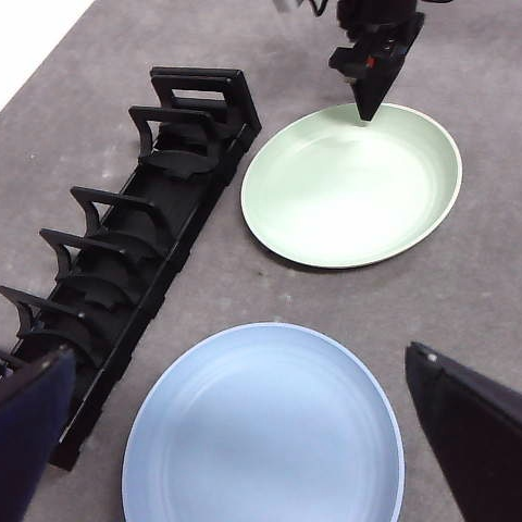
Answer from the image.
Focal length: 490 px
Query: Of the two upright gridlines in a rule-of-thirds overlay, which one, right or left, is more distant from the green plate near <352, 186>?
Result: left
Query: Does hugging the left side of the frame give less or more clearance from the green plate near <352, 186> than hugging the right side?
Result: more
